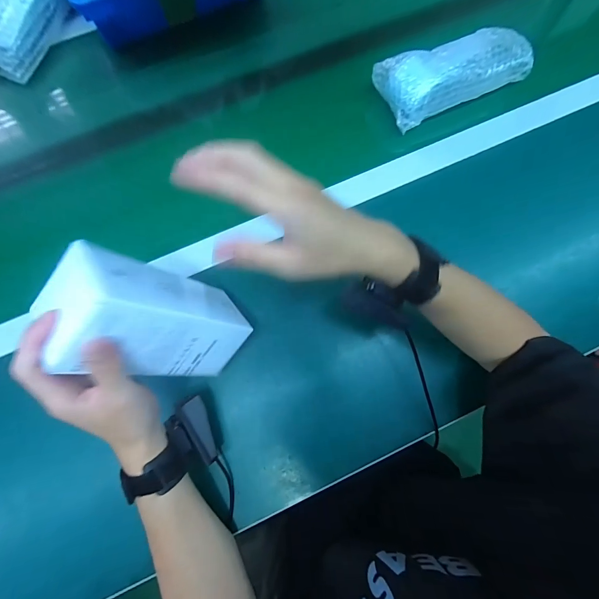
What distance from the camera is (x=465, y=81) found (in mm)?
406

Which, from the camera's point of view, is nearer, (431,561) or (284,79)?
(431,561)

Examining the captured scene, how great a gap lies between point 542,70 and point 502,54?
93.3 cm

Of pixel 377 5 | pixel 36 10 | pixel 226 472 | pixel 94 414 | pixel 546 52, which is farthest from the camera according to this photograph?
pixel 546 52

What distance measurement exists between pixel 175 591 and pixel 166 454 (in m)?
0.121

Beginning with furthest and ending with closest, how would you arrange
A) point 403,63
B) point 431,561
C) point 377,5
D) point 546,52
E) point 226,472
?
point 546,52 → point 377,5 → point 403,63 → point 226,472 → point 431,561

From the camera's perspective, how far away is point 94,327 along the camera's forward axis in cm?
21.0

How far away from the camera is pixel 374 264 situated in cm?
24.9

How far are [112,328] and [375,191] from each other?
1.191 feet

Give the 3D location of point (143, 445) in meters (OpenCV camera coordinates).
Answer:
(-0.136, 0.127, 0.269)

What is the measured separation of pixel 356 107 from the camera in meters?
0.520

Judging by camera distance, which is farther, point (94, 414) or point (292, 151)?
point (292, 151)

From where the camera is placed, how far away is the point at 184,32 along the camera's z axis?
1.699 ft

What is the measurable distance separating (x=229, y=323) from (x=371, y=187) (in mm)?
279

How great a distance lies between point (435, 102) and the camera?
0.415 m

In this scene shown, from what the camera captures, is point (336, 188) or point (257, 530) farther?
point (257, 530)

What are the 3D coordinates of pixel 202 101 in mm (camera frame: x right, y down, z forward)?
(-190, -389, 605)

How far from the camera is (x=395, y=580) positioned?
0.858ft

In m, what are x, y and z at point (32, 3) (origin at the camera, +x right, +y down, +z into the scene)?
(-0.385, -0.427, 0.445)

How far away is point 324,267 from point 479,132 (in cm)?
39.4

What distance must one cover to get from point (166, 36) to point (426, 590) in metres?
0.787

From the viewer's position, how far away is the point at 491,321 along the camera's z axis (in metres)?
0.288

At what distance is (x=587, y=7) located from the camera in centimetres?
85.1
